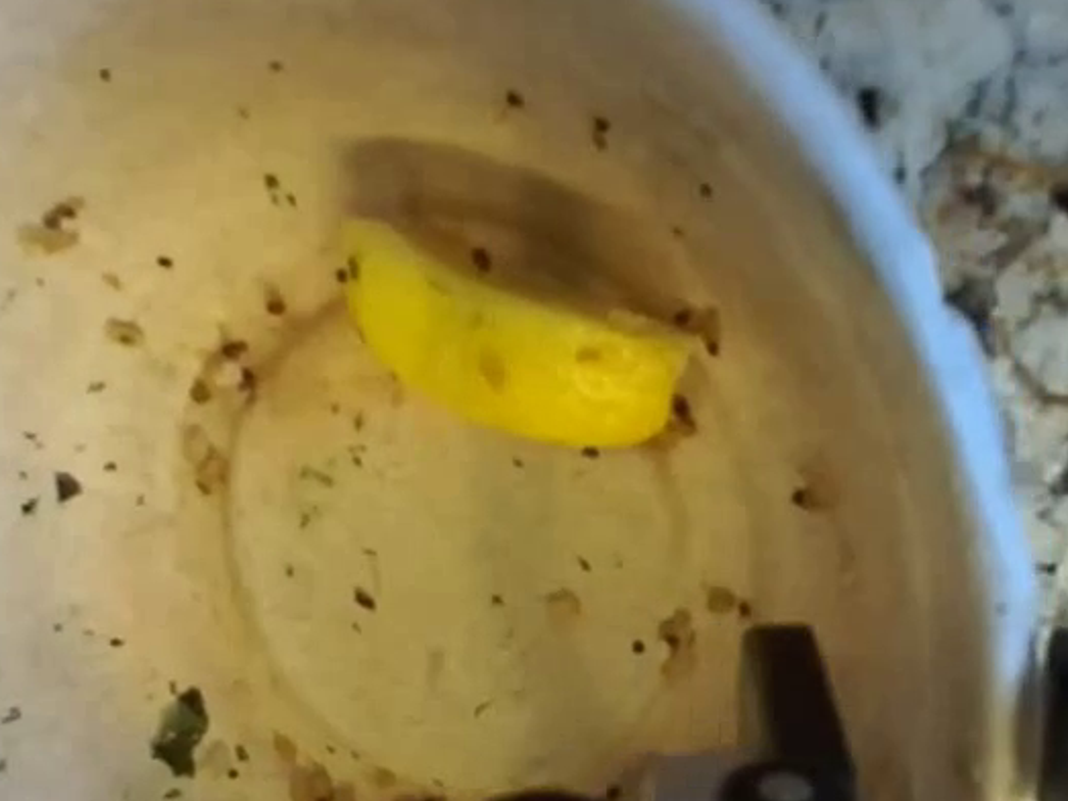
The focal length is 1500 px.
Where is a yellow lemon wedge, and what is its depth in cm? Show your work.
Position in the image: (550, 370)
Edges: (471, 420), (518, 290)
Size in pixels = sqrt((518 - 471)^2 + (420 - 290)^2) = 138 px
True size: about 1.9 cm
Distance = focal length * true size / size in pixels = 1500 * 1.9 / 138 = 20.7 cm
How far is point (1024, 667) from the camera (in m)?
0.155
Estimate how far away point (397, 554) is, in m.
0.238
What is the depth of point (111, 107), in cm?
19.4
